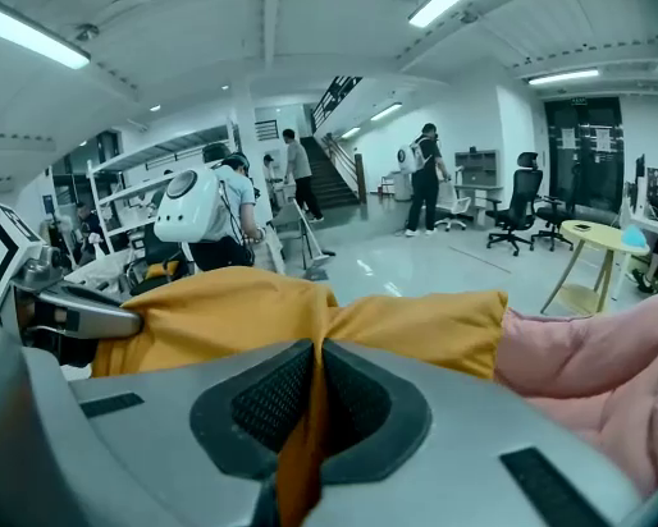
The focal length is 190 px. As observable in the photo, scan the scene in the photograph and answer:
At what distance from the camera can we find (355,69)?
2.101 meters

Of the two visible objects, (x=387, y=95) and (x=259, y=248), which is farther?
(x=387, y=95)

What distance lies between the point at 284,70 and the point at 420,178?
97.60 inches

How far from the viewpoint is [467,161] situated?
109.65 inches

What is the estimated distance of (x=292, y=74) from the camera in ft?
6.519

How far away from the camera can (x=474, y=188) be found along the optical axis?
2676mm

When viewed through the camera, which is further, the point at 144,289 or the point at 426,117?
the point at 426,117

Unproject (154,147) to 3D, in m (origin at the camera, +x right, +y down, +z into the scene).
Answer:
(-2.100, -1.364, 1.568)

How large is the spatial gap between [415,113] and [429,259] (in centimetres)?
363.6

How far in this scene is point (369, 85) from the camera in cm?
297.3

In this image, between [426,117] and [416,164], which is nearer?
[416,164]

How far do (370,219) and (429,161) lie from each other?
1581mm

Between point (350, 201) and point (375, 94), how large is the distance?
2.667m

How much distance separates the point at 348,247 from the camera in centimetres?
285.5

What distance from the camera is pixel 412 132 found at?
3.774 metres

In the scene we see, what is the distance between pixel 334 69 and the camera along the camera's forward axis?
205.8 cm

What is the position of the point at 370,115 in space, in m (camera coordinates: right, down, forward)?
(1.204, -3.995, 4.404)
